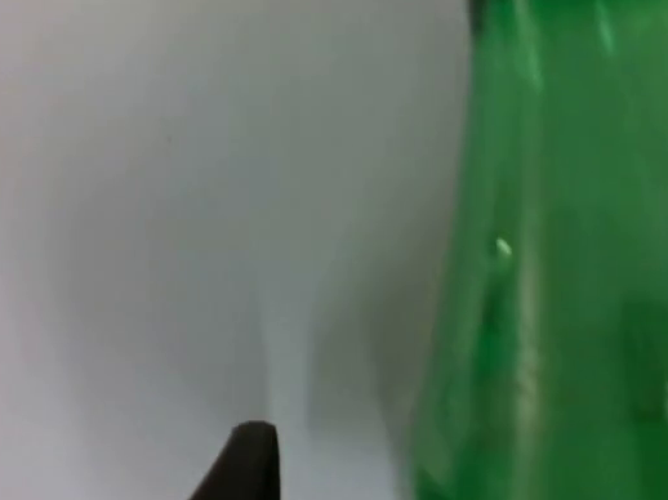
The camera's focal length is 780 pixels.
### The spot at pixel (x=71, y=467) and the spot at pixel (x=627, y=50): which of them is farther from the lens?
The spot at pixel (x=71, y=467)

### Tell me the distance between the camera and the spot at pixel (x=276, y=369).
Approx. 5.3 inches

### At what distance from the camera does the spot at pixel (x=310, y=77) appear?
Approx. 5.0 inches

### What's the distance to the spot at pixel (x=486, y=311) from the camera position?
Approx. 5.0 inches

